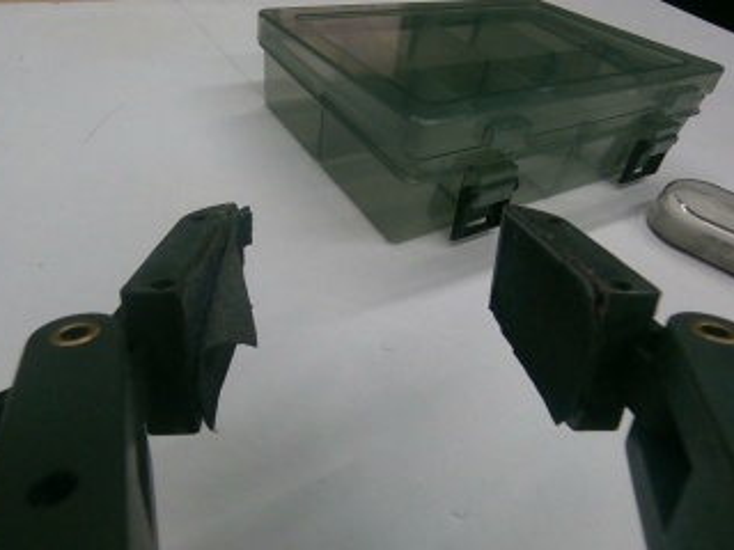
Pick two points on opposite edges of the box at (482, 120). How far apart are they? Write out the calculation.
Actual size ≈ 20.6 cm
Edges: (287, 126), (691, 114)
Size in the image = √((691 - 287)² + (126 - 114)²) = 404 px
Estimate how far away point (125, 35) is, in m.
0.309
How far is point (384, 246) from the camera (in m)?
0.203
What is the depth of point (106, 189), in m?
0.204
